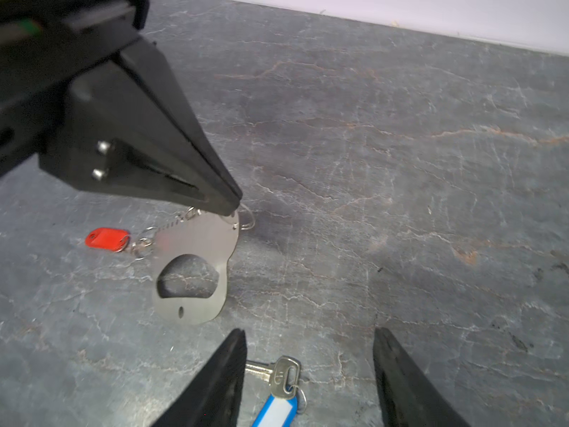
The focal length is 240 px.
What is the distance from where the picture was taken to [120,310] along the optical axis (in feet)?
0.801

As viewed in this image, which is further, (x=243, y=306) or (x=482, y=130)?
(x=482, y=130)

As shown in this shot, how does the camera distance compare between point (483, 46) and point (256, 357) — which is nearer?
point (256, 357)

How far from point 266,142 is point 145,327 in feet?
0.709

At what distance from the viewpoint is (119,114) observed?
0.316 feet

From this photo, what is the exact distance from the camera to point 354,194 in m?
0.244

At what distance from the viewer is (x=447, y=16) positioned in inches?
12.79

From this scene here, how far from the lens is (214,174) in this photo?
0.424 ft

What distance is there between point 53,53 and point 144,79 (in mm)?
26

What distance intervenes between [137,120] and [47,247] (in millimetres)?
289

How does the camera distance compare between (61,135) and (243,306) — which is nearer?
(61,135)

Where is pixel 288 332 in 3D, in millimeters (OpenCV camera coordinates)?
(5, 92, 203)

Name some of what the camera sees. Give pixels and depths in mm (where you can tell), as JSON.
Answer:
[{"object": "keyring", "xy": [201, 240]}, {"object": "red tag", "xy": [106, 238], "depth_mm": 284}]

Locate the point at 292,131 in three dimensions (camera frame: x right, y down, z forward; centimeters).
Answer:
(1.2, -9.7, 29.9)

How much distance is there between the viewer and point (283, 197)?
260 millimetres

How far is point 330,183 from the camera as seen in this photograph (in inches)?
10.04

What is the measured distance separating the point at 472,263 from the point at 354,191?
120 mm

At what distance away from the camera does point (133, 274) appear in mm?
258
